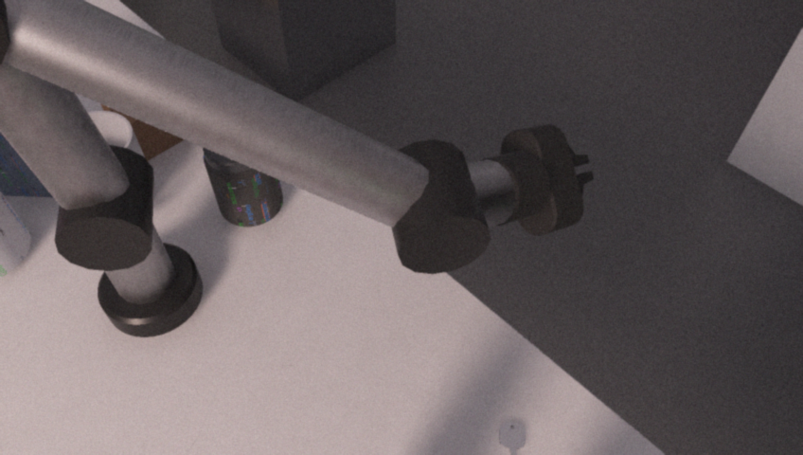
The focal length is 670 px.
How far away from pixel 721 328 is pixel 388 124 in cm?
99.1

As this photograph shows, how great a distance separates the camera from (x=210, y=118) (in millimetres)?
467

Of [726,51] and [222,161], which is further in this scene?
[726,51]

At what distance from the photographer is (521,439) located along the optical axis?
2.079 feet

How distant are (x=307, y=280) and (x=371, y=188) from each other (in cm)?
25.6

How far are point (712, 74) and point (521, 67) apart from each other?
1.891 ft

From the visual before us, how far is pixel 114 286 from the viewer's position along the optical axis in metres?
0.696

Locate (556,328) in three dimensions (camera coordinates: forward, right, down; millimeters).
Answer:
(1506, 347, 226)

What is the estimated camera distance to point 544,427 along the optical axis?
2.111 ft

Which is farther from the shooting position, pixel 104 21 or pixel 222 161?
pixel 222 161

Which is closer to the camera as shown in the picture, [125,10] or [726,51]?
[125,10]

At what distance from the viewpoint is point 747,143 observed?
173.5 centimetres

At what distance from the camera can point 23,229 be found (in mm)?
751

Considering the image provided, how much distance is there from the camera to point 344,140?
50.8 centimetres

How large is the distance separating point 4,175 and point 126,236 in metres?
0.312

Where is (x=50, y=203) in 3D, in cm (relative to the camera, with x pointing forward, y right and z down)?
(80.7, -42.1, -2.9)

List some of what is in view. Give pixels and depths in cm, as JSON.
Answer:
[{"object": "key", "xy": [512, 436], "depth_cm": 63.5}]

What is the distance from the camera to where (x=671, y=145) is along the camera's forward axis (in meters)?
1.852
